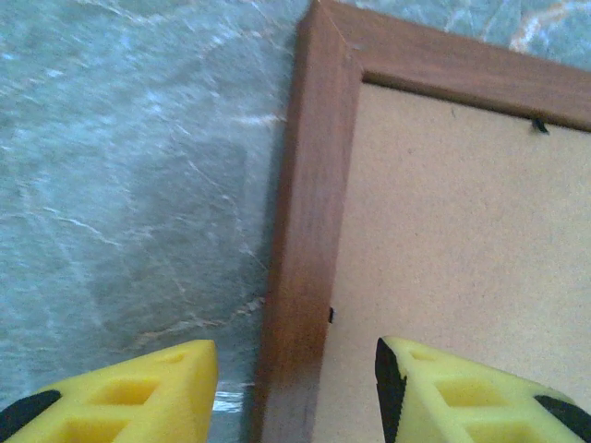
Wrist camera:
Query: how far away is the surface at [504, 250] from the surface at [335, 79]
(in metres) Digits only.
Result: 0.088
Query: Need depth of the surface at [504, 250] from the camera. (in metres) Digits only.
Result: 0.129
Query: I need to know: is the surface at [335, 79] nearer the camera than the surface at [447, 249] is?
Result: yes
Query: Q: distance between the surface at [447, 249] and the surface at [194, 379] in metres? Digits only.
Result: 0.090
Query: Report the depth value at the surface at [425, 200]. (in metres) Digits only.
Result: 0.118
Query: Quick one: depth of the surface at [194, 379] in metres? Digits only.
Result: 0.078
